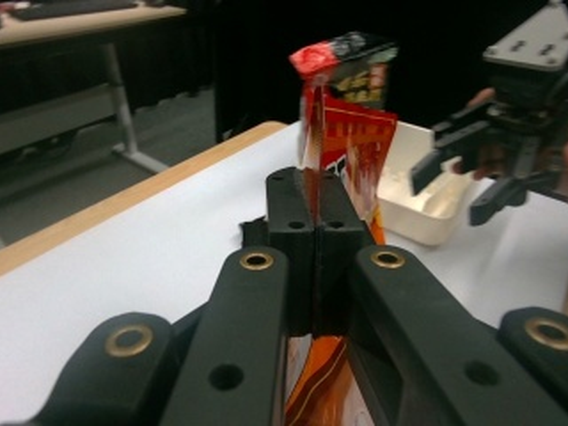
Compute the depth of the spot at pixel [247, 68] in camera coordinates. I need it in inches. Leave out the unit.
61.6

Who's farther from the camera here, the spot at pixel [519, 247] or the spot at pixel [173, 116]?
spot at pixel [173, 116]

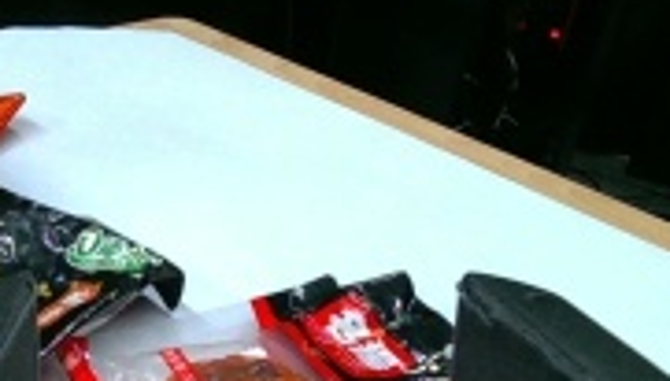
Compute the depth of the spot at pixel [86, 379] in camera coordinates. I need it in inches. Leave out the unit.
10.3

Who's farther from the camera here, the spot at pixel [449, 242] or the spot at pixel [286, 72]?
spot at pixel [286, 72]

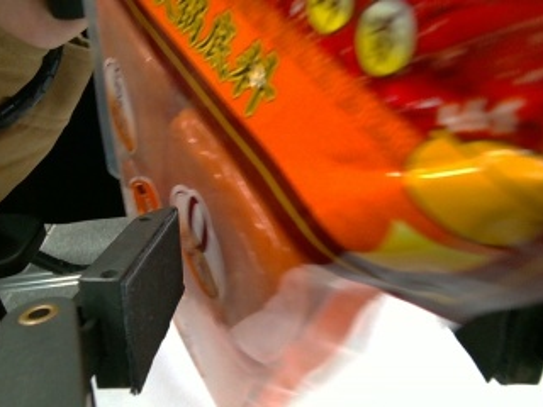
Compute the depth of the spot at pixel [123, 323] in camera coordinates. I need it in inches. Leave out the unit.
2.8

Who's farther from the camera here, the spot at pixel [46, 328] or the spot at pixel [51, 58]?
spot at pixel [51, 58]

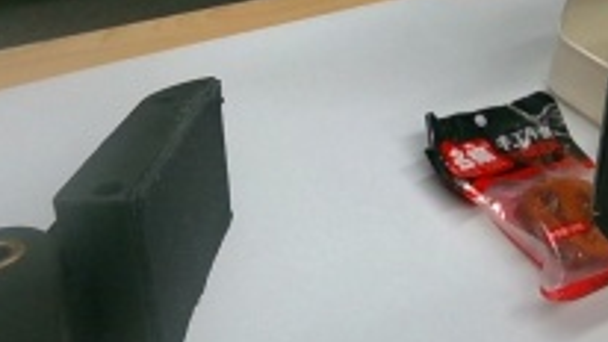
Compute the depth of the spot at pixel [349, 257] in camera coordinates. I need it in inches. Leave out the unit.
13.2

